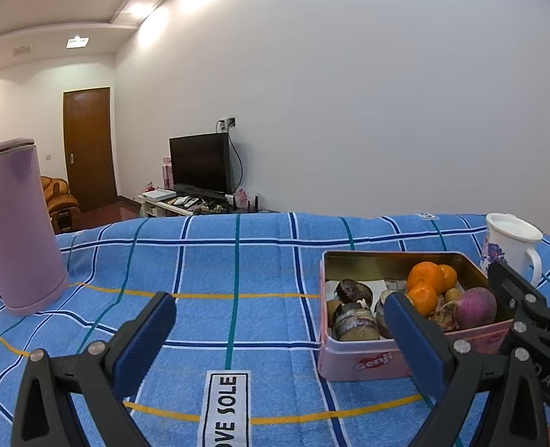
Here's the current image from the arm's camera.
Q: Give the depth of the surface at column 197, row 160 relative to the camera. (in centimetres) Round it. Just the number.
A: 188
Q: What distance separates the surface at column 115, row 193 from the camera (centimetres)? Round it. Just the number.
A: 379
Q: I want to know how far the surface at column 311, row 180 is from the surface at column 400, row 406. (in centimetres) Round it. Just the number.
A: 140
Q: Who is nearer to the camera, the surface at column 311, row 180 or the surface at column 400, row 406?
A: surface at column 400, row 406
